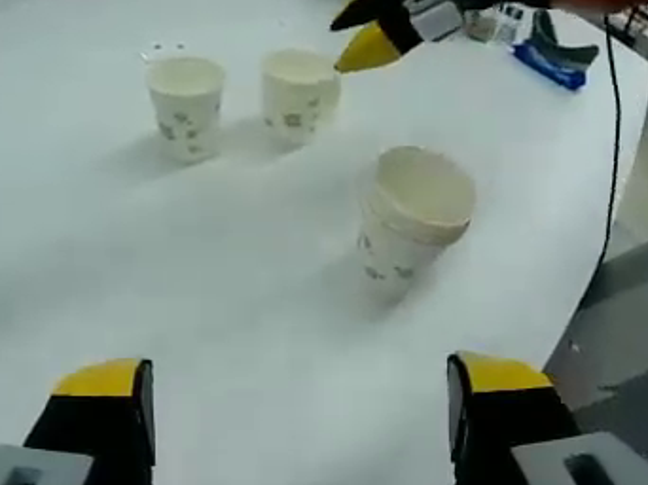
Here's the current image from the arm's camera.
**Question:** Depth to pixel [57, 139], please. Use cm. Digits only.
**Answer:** 36.2

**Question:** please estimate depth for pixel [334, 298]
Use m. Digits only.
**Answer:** 0.313

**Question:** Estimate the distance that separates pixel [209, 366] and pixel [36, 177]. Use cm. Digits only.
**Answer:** 26.4

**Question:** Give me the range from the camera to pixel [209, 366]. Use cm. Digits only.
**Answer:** 26.1

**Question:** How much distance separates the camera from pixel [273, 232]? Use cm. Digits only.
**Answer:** 34.3

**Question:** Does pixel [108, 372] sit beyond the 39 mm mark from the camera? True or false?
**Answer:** true

